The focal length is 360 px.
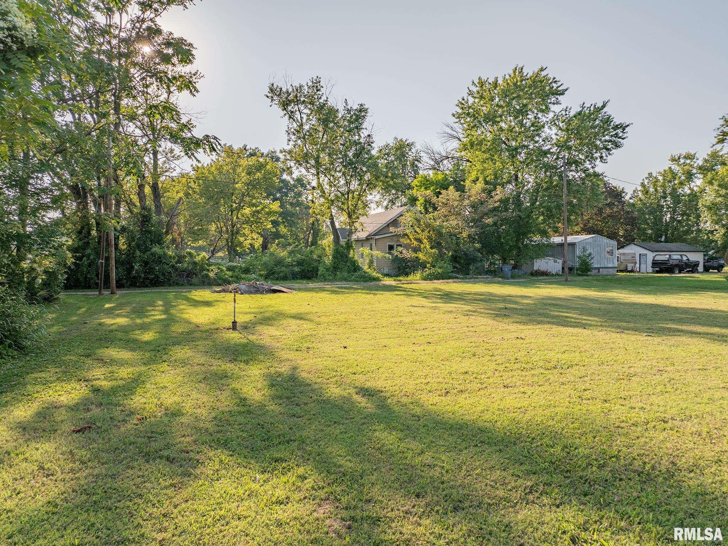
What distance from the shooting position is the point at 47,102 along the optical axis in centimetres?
314

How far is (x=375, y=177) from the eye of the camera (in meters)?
22.4

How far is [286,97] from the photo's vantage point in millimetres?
21026

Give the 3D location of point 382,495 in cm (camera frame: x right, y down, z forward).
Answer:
(12, 138, 221)

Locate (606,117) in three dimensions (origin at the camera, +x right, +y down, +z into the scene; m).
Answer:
(17.95, -11.51, 26.44)

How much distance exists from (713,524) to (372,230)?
3034 cm

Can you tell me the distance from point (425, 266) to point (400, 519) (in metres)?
22.4

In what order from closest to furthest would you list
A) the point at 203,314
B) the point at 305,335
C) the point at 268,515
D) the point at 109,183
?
the point at 268,515
the point at 305,335
the point at 203,314
the point at 109,183

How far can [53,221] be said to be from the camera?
10.5m

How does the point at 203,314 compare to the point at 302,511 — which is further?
the point at 203,314

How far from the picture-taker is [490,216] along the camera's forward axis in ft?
79.3

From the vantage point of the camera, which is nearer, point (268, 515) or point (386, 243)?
point (268, 515)

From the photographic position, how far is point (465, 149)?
29.7 meters

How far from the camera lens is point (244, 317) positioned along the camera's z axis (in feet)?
28.3

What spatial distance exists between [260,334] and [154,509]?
4690mm

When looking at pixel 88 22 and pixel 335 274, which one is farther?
pixel 335 274

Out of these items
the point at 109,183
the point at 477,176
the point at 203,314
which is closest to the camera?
the point at 203,314

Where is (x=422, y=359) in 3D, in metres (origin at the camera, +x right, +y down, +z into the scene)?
(0.83, 1.23, 5.06)

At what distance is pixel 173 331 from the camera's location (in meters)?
6.88

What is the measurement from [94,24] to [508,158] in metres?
25.3

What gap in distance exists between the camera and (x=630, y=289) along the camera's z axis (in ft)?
53.3

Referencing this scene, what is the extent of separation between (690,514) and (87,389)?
206 inches

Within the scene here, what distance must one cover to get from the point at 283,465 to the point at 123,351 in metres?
4.25
